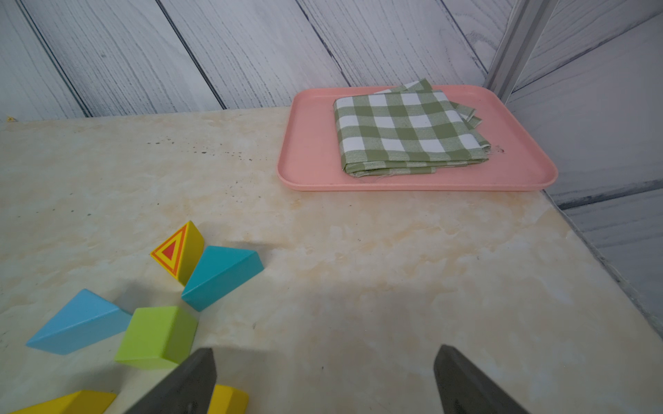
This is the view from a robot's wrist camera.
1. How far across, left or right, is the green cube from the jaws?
Left 10.3 cm
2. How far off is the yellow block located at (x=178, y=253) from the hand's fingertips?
14.4 cm
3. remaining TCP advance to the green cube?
2.9 cm
